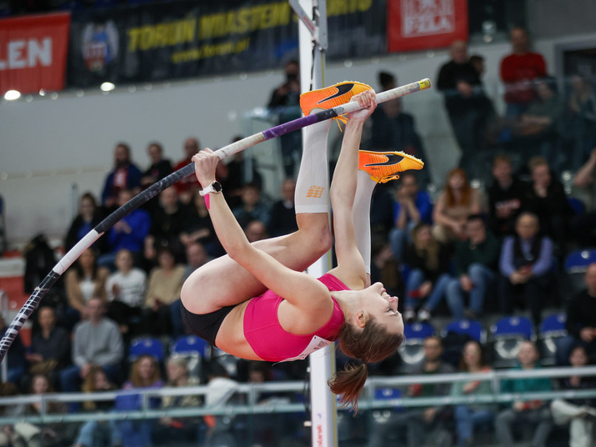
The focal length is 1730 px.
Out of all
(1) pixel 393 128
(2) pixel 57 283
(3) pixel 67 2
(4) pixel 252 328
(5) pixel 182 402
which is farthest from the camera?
(3) pixel 67 2

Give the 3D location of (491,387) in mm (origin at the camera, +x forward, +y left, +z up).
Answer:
(11740, -1309, -1109)

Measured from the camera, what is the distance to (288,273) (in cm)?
630

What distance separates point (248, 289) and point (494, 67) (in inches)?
487

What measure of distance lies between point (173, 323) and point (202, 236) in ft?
3.75

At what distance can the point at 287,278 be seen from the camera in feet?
20.6

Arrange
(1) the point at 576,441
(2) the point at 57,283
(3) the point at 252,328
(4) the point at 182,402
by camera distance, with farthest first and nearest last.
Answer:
(2) the point at 57,283 > (4) the point at 182,402 > (1) the point at 576,441 > (3) the point at 252,328

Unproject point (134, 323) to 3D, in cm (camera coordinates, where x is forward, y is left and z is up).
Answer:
(1636, 154, -94)

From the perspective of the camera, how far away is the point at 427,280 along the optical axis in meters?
15.1

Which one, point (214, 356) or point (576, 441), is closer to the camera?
point (576, 441)

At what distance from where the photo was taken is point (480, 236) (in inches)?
583

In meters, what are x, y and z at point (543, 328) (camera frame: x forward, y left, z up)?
(13.97, -1.97, -0.84)

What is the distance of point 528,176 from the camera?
15038 mm

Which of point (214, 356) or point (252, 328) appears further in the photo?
point (214, 356)

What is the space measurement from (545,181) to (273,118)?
8.13ft

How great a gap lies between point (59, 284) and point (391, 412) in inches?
287

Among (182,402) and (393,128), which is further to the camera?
(393,128)

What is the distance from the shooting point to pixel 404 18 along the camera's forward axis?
721 inches

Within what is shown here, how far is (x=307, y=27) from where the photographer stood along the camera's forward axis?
335 inches

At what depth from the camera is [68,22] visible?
20492 mm

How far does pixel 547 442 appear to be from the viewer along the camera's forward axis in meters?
10.9

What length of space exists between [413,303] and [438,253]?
0.52m

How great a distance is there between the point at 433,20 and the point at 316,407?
10208 millimetres
